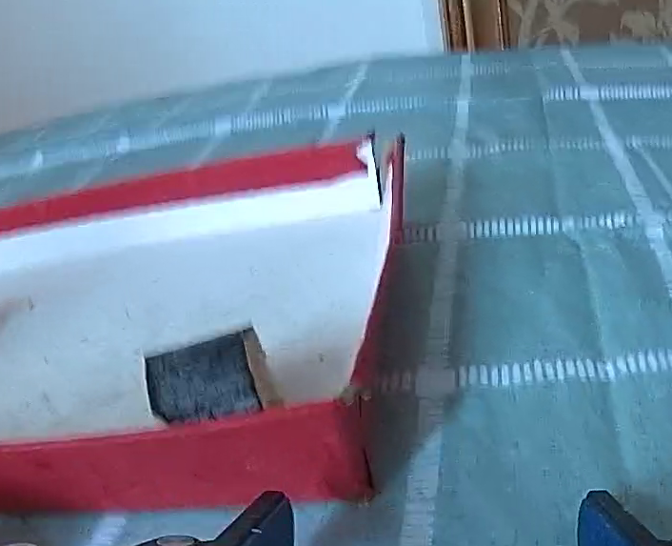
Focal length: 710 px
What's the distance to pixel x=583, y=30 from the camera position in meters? approximately 0.841 m
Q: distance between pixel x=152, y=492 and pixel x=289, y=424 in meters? approximately 0.048 m
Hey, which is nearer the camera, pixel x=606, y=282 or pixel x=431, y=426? pixel x=431, y=426
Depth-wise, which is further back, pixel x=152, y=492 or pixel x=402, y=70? pixel x=402, y=70
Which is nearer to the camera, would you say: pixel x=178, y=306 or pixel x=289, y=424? pixel x=289, y=424
